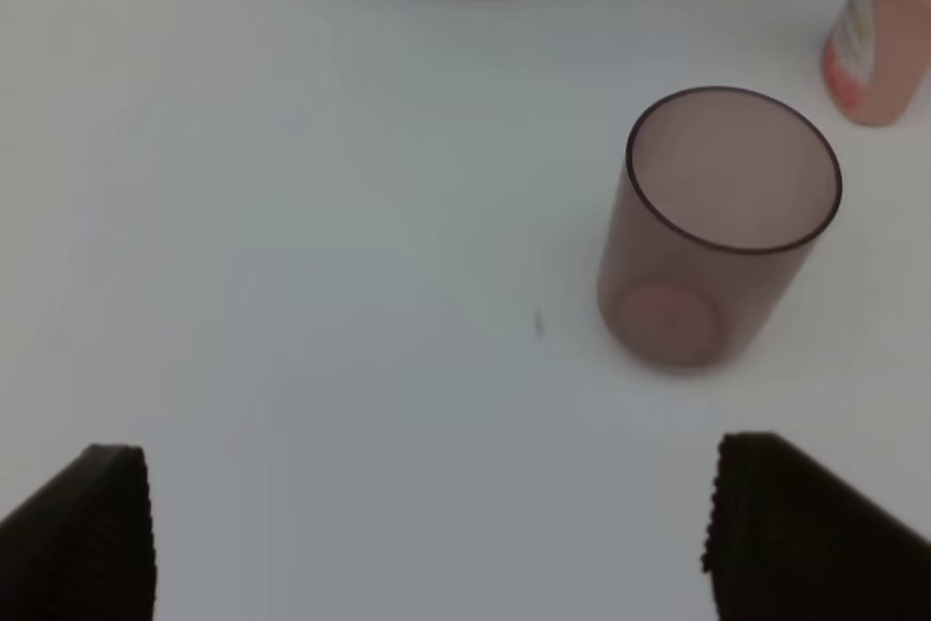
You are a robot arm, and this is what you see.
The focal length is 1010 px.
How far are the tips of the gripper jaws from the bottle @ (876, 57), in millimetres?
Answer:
Approx. 388 mm.
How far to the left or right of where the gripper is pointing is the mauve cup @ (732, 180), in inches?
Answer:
4.6 in right.
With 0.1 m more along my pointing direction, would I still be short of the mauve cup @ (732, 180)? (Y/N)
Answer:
Y.
